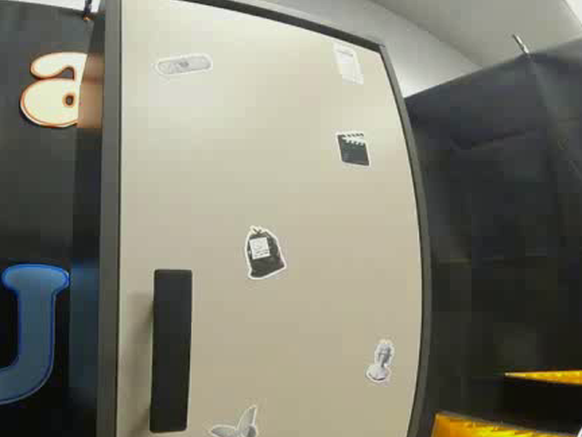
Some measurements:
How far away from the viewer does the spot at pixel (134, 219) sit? 34.2 centimetres
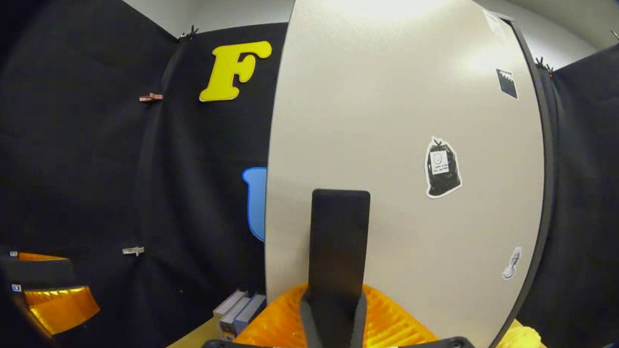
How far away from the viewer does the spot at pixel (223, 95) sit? 83.1 centimetres
